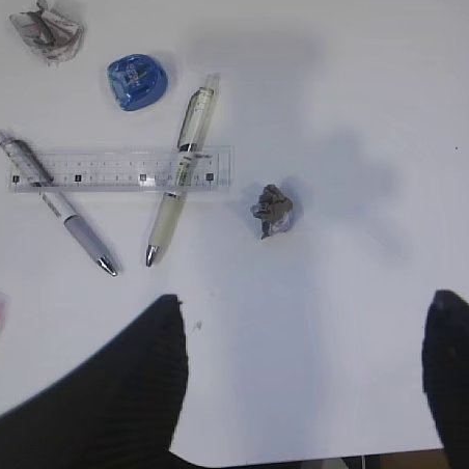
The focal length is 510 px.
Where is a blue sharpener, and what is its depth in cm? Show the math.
Location: (136, 79)
Edge pixels: (113, 91), (162, 69)
Size in the image = √((162 - 113)² + (91 - 69)²) = 54 px
Actual size ≈ 4.1 cm
Depth = focal length · actual size / size in the image = 510 · 4.1 / 54 = 38.7 cm
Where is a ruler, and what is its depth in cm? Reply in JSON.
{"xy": [100, 170], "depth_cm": 38.5}
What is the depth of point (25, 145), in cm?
39.8
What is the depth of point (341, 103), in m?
0.37
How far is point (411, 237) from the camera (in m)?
0.36
